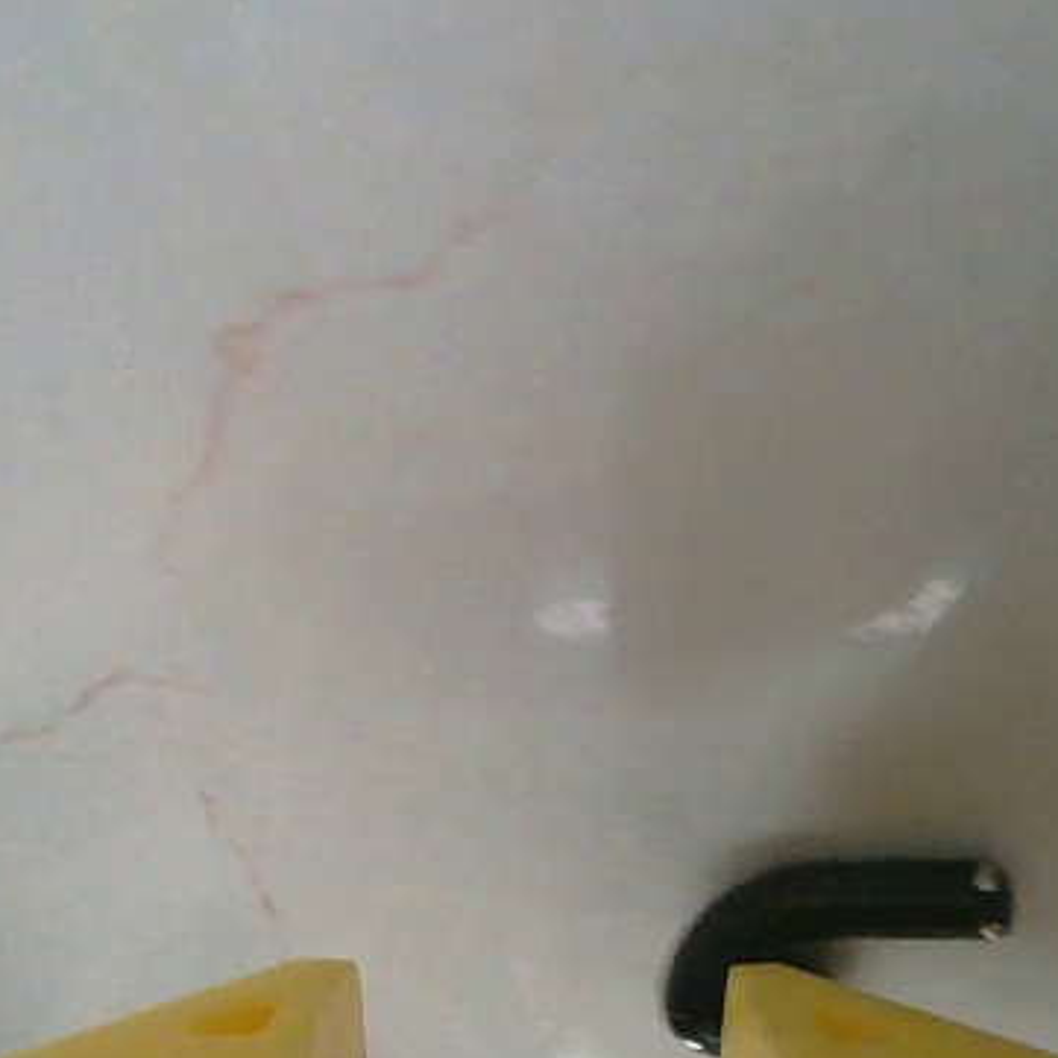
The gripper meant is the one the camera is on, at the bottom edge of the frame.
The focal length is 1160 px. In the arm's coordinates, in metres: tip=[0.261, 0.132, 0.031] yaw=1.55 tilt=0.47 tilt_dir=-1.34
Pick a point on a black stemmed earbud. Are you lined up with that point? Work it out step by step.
Black stemmed earbud: pixel (827, 909)
Where the gripper would land: (638, 854)
Gap right in the image ≈ 0.019 m
Gap up in the image ≈ 0.004 m
Image right, in the arm's axes = (cos(yaw), sin(yaw)) = (cos(1.55), sin(1.55)) = (0.021, 1.000)
Image up, in the arm's axes = (-sin(yaw), cos(yaw)) = (-1.000, 0.021)
Move = gap right * image right + gap up * image up = 0.019 * (0.021, 1.000) + 0.004 * (-1.000, 0.021) = (-0.004, 0.019) m
Goal = tip + move = (0.261, 0.132) + (-0.004, 0.019) = (0.257, 0.151) m
Distance to move = sqrt((-0.004)^2 + 0.019^2) = 0.019 m
Lined up (within 0.02 m)? 0.019 < 0.02, so yes
